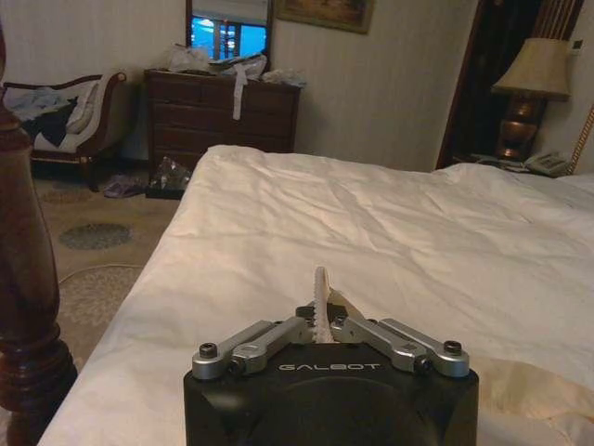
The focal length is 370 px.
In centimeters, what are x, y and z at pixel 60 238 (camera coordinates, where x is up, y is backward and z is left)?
(-5.8, -198.8, 130.2)

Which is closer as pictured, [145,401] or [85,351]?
[145,401]

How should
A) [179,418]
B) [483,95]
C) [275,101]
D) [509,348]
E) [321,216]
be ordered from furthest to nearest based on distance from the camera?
[483,95] > [275,101] > [321,216] > [509,348] > [179,418]

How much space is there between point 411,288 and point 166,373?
0.42 meters

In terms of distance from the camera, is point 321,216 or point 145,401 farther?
point 321,216

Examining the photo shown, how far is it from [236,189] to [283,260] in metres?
0.47

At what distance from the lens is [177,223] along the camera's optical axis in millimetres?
789

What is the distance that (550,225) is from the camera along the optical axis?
108.7 cm

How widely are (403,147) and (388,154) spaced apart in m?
0.17

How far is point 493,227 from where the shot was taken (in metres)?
1.02

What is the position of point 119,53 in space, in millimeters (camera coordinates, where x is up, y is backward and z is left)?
(1469, -3059, 1511)

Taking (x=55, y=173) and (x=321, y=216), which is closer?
(x=321, y=216)

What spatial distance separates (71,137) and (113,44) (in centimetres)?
100.6

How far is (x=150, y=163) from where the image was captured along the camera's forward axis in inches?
115.97

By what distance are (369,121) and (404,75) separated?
1.701ft

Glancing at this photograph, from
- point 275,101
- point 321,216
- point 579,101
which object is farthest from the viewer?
point 275,101

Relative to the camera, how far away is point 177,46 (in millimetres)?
2742

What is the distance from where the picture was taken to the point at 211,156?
54.48 inches

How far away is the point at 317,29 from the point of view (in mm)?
3203

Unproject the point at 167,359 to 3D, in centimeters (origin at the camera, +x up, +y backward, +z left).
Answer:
(-14.9, -41.4, 14.9)

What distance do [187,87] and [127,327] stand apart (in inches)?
104.78

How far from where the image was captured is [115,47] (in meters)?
3.04

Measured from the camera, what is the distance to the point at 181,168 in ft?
9.69
